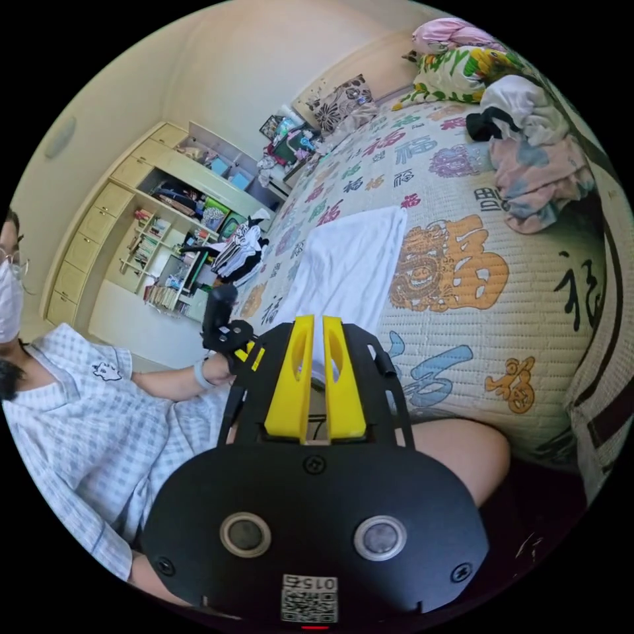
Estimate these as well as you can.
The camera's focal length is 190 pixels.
Q1. From the camera, how far is the point at x=328, y=261? Round it. Say it as you would aloud.
A1. thirty-eight centimetres

Q2. If I'm looking through this camera, how far away is the point at x=476, y=378? Round it. Say it as you would aloud.
A2. thirteen centimetres

Q3. How far from the camera would you say the point at x=263, y=300 is? Round it. Say it as you would aloud.
A3. fifty-nine centimetres

Q4. How far away does the point at x=403, y=212 sit from the point where this was shot? Round it. Say it as you would aloud.
A4. twenty-eight centimetres

Q5. What's the depth to the point at x=170, y=223? Round it. Say it as you would aloud.
A5. one hundred eighty-six centimetres

Q6. In three-dimensional space, how far apart are the point at x=328, y=261 and the point at x=263, y=300? Round it. Say it as you would aloud.
A6. thirty centimetres

